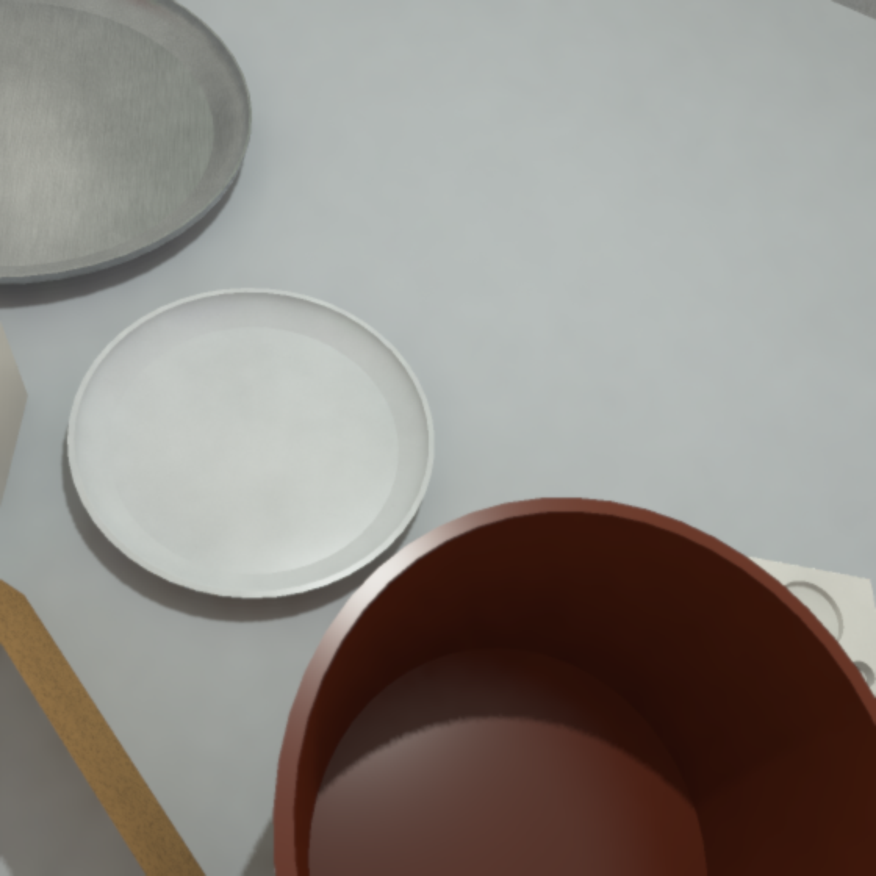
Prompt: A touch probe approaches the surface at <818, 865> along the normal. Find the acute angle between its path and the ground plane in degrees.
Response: 5°.

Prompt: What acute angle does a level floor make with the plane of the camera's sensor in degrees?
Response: 33°.

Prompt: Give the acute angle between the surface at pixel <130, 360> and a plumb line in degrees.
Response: 55°.

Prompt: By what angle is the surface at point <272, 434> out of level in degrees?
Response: 0°.

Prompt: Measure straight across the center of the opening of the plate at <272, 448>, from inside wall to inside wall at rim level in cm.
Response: 13 cm.

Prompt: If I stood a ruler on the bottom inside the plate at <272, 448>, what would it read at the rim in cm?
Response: 1 cm.

